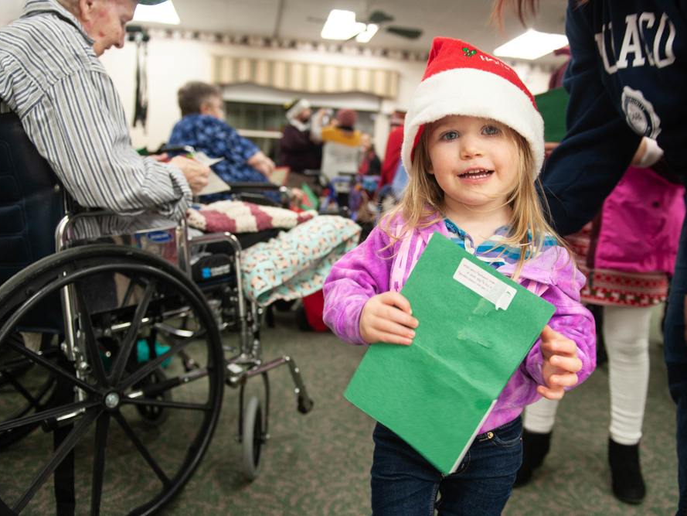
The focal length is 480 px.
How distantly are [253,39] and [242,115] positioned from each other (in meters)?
4.03

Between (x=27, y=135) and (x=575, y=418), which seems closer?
(x=27, y=135)

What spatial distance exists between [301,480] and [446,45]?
1.09 meters

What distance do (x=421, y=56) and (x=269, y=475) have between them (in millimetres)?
1378

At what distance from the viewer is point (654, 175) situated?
1.07m

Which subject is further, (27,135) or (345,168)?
(345,168)

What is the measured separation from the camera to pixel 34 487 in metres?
0.86

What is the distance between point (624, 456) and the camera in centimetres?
114

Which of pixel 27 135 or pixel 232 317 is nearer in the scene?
pixel 27 135

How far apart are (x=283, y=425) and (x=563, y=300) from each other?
1.16m

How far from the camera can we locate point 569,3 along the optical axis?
0.69m

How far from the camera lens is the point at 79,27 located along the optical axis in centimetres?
96

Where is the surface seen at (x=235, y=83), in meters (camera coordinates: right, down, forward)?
(-1.34, -2.19, 6.10)

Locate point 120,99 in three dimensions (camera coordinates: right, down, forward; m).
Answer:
(-0.45, -0.32, 1.00)

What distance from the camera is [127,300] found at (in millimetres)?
1032

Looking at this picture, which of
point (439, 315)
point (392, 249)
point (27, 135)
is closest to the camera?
point (439, 315)

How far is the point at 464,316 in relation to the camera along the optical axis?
491 millimetres

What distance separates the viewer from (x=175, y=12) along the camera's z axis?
1.01 meters

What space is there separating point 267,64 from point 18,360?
5096mm

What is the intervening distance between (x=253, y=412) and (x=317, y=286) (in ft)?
1.27

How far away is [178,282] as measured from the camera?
3.32 ft

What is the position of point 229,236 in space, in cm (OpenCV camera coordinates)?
(-29, -5, 123)

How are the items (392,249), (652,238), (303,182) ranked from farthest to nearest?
(303,182) → (652,238) → (392,249)
